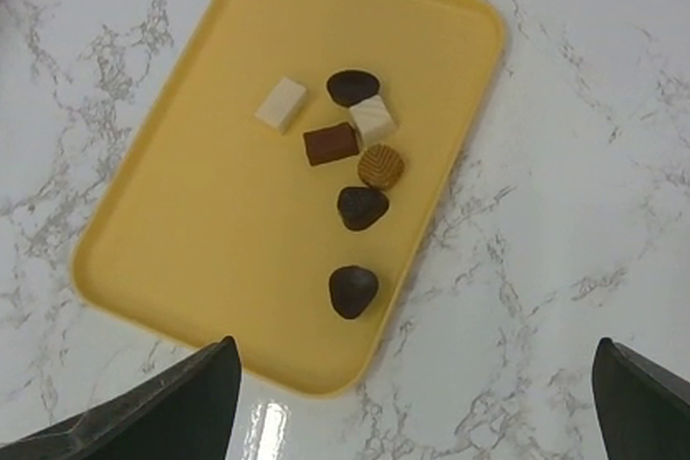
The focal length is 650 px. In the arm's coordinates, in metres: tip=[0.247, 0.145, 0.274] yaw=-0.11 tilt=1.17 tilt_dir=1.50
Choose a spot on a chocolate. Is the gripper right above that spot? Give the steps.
Chocolate: at (333, 143)
Where the gripper would land: (459, 430)
Error right in the picture ≈ -0.082 m
Error up in the picture ≈ 0.192 m
Picture right, in the arm's axes = (cos(yaw), sin(yaw)) = (cos(-0.11), sin(-0.11)) = (0.994, -0.110)
Picture up, in the arm's axes = (-sin(yaw), cos(yaw)) = (0.110, 0.994)
Move = error right × picture right + error up × picture up = -0.082 × (0.994, -0.110) + 0.192 × (0.110, 0.994) = (-0.060, 0.200) m
Target = tip + move = (0.247, 0.145) + (-0.060, 0.200) = (0.187, 0.345) m
Distance to move = √((-0.060)² + 0.200²) = 0.209 m
Lined up (within 0.02 m)? 0.209 ≥ 0.02, so no
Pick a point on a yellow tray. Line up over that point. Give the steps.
Yellow tray: at (215, 235)
Where the gripper would land: (459, 430)
Error right in the picture ≈ -0.163 m
Error up in the picture ≈ 0.131 m
Picture right, in the arm's axes = (cos(yaw), sin(yaw)) = (cos(-0.11), sin(-0.11)) = (0.994, -0.110)
Picture up, in the arm's axes = (-sin(yaw), cos(yaw)) = (0.110, 0.994)
Move = error right × picture right + error up × picture up = -0.163 × (0.994, -0.110) + 0.131 × (0.110, 0.994) = (-0.148, 0.148) m
Target = tip + move = (0.247, 0.145) + (-0.148, 0.148) = (0.099, 0.293) m
Distance to move = √((-0.148)² + 0.148²) = 0.209 m
Lined up to begin with (within 0.02 m)? 0.209 ≥ 0.02, so no
